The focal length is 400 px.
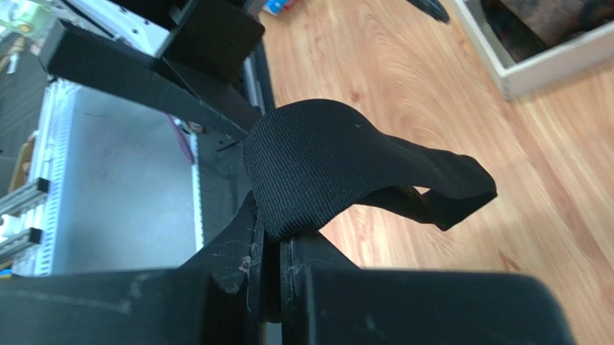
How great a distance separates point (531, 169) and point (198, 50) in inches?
13.69

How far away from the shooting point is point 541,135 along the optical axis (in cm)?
41.3

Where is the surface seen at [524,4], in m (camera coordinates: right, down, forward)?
(0.201, -0.157, 0.379)

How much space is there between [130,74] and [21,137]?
311.8 centimetres

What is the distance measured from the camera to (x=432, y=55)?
50.3 cm

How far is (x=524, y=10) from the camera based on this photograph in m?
0.379

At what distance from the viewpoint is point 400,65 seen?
0.519m

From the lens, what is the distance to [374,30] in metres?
0.559

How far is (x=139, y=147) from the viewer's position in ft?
2.307

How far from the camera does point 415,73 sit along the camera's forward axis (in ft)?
1.653

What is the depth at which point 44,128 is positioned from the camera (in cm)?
90.6

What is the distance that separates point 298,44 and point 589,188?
1.368 ft

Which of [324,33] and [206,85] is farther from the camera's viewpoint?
[324,33]

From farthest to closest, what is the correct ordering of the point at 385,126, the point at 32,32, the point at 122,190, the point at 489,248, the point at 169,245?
the point at 32,32 > the point at 122,190 > the point at 169,245 > the point at 385,126 > the point at 489,248

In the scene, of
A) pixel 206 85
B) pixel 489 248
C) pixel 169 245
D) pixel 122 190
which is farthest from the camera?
pixel 122 190

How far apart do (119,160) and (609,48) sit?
71.2 centimetres

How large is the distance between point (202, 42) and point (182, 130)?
491 millimetres

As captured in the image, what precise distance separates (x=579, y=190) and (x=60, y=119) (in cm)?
97.1

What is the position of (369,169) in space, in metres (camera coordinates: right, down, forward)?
(0.019, -0.001, 0.123)

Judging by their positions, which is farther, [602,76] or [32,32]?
[32,32]

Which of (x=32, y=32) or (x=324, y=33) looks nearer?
(x=324, y=33)

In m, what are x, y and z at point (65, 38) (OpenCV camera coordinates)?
(-0.090, -0.050, 0.142)

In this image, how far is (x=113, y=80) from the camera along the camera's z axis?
160mm
